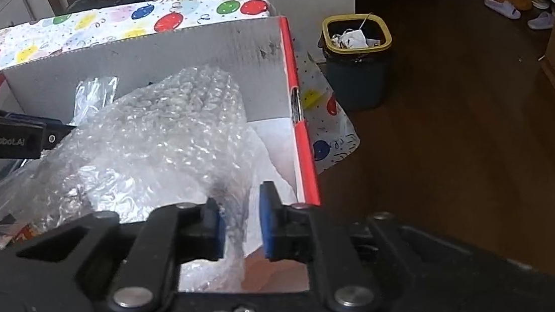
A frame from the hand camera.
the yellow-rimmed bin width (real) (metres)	0.23
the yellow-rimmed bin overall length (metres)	0.35
